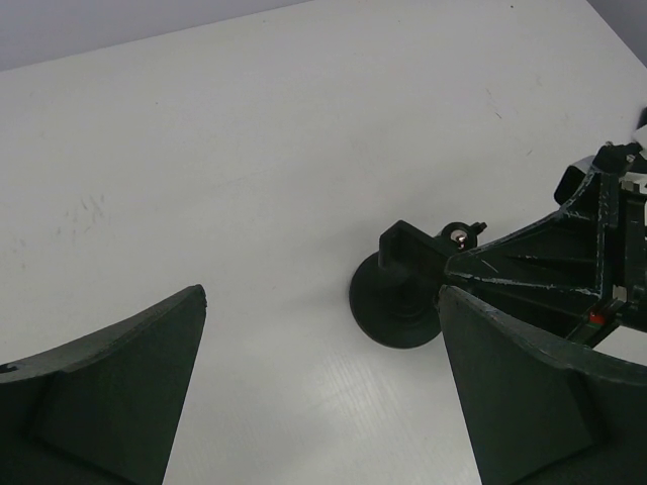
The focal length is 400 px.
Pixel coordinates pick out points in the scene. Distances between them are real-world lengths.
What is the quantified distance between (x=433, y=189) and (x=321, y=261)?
0.17 m

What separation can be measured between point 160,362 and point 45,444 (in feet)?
0.14

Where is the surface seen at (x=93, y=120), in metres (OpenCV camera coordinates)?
(-0.283, -0.156, 0.478)

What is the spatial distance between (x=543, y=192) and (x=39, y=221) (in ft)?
1.97

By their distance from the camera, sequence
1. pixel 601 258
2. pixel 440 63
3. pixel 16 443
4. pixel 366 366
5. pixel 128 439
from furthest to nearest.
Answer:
pixel 440 63
pixel 366 366
pixel 601 258
pixel 128 439
pixel 16 443

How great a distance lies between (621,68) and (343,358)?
24.46 inches

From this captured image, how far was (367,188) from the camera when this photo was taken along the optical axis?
48.3 centimetres

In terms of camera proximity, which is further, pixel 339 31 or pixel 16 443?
pixel 339 31

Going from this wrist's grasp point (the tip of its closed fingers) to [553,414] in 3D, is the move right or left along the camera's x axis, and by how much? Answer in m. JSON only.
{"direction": "right", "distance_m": 0.045}

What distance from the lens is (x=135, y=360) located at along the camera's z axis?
96 millimetres

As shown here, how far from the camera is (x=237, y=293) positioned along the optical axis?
422mm

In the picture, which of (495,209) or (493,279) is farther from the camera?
(495,209)

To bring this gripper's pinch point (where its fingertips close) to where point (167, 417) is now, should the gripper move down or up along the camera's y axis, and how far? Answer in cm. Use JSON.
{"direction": "down", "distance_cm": 3.2}

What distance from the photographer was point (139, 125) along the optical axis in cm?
48.2

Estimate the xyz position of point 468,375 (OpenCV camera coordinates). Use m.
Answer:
(0.043, 0.038, 0.119)

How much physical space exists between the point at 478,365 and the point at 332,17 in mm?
600

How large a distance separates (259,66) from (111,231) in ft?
0.95

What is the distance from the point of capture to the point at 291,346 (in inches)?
16.05

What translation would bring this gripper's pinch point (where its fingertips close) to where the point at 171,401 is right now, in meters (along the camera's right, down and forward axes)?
(-0.044, 0.028, -0.032)

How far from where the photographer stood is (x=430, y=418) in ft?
1.30

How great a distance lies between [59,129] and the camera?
0.47 m

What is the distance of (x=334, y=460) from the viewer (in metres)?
0.37

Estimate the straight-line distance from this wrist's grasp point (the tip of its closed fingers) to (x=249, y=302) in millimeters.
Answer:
284

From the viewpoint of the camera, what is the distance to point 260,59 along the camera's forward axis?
0.54 m

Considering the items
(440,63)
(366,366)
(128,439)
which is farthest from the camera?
(440,63)

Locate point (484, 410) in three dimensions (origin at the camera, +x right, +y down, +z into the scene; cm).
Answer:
(4.3, 4.4, 10.7)

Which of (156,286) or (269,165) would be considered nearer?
(156,286)
